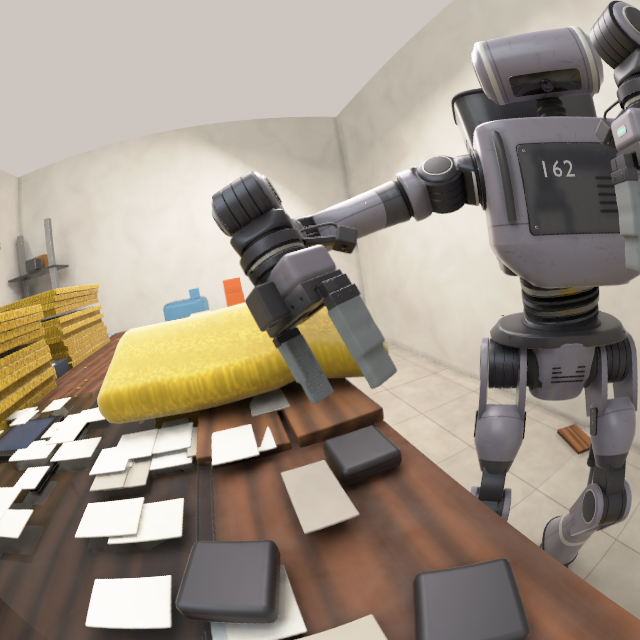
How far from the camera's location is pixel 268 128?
9.873ft

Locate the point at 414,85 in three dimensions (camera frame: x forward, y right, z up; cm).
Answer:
(187.2, 73.0, 181.2)

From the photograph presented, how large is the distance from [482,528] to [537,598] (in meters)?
0.091

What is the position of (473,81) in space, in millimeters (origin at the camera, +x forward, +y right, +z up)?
(1380, 951, 1477)

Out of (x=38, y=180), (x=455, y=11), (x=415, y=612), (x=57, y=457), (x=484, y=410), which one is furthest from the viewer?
(x=38, y=180)

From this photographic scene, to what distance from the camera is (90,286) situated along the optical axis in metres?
1.310

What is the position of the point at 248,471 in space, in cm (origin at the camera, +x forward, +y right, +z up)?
(35.9, -9.1, -19.2)

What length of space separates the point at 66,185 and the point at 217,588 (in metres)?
3.856

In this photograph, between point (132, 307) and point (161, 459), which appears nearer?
point (161, 459)

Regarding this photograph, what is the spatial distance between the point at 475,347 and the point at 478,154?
187.8 cm

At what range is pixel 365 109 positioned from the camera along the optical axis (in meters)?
2.604

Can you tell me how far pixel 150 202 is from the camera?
2760mm

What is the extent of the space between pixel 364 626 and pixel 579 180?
1.965 feet

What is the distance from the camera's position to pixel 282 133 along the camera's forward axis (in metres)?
3.067

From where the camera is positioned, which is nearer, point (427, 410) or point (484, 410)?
point (484, 410)

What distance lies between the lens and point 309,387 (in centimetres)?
33.2

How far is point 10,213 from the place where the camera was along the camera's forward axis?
2.051m

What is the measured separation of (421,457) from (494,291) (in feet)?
5.867

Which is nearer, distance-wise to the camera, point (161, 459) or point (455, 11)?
point (161, 459)

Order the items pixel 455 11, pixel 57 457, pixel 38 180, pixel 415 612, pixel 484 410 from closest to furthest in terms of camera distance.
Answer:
pixel 415 612 < pixel 57 457 < pixel 484 410 < pixel 455 11 < pixel 38 180

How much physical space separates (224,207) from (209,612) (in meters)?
0.344

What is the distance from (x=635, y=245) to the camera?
0.154m

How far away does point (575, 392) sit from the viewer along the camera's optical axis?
0.532m
